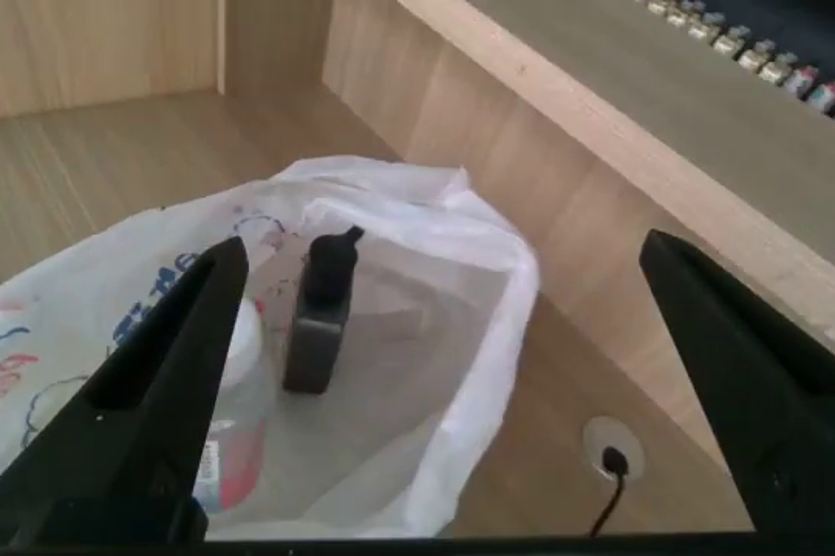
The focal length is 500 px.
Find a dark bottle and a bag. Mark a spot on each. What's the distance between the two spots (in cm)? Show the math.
Dark bottle: pixel (319, 317), depth: about 32.2 cm
Bag: pixel (450, 247), depth: about 33.4 cm
Gap in the image plane: about 9.7 cm
Depth gap = 33.4 - 32.2 = 1.2 cm
Straight-line distance = sqrt(gap in the image plane^2 + depth gap^2) = sqrt(9.7^2 + 1.2^2) = 9.8 cm
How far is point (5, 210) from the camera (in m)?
0.418
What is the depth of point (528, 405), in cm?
43.4
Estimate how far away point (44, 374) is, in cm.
21.1
